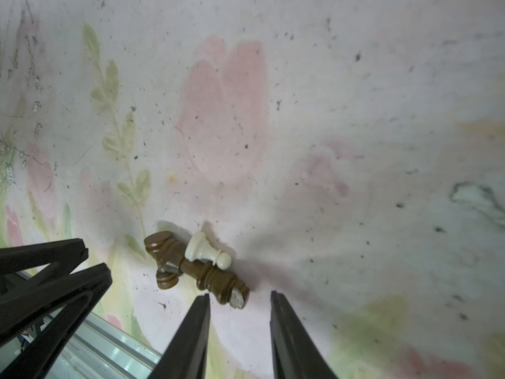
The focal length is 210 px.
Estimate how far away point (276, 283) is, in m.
0.108
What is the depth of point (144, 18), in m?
0.118
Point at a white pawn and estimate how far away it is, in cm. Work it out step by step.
Location: (199, 250)
Opposite edges: (189, 241), (222, 269)
Apparent size = √((222 - 189)² + (269 - 241)²) = 43 px
Actual size ≈ 2.3 cm
Depth = focal length × actual size / apparent size = 210 × 2.3 / 43 = 11.2 cm
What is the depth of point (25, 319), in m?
0.094
